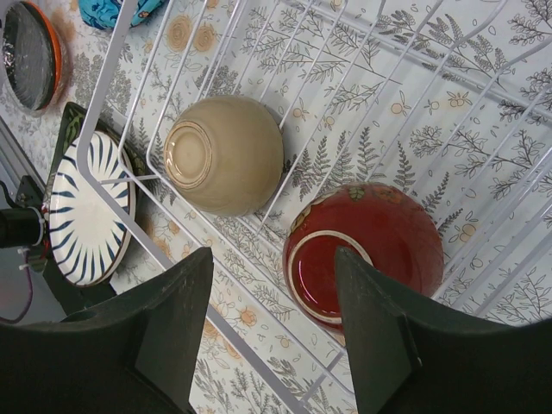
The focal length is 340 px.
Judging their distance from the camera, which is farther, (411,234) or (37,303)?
(37,303)

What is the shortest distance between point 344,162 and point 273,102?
0.09 m

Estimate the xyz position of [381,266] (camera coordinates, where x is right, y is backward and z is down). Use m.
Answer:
(0.062, -0.198, 0.033)

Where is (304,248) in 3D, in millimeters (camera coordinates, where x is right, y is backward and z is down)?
(18, -218, 24)

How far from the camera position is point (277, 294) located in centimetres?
33.3

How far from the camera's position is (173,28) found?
0.39 meters

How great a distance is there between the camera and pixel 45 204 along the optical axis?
507 mm

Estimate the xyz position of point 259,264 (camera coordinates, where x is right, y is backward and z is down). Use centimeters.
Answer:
(-1.7, -34.3, 5.4)

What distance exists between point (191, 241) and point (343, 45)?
0.841 feet

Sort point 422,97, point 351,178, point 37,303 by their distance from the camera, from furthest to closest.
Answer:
1. point 37,303
2. point 351,178
3. point 422,97

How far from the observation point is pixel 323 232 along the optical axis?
211 millimetres

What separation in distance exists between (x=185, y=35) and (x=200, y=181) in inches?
8.44

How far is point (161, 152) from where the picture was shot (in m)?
0.41

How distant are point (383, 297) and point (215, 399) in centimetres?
36.9

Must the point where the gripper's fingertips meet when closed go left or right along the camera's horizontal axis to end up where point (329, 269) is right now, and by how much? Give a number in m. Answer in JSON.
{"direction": "right", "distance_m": 0.034}

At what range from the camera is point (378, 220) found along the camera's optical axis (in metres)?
0.21

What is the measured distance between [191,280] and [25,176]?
0.64 m

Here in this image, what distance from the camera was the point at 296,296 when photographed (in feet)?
0.74

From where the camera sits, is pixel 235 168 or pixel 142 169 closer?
pixel 235 168

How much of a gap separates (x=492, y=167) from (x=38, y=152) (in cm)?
65.3

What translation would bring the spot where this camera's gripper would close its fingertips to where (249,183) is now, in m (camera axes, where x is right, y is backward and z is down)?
(-0.020, -0.118, -0.041)

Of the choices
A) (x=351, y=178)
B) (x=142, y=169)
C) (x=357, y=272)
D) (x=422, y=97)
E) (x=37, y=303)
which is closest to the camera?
(x=357, y=272)

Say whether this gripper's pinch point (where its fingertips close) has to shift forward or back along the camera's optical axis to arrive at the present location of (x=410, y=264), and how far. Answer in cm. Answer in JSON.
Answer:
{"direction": "forward", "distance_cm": 5.6}

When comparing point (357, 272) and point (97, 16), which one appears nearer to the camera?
point (357, 272)

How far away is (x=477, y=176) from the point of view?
0.771ft

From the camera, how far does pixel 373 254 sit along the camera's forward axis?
199mm

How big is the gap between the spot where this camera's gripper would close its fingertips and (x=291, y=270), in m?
0.08
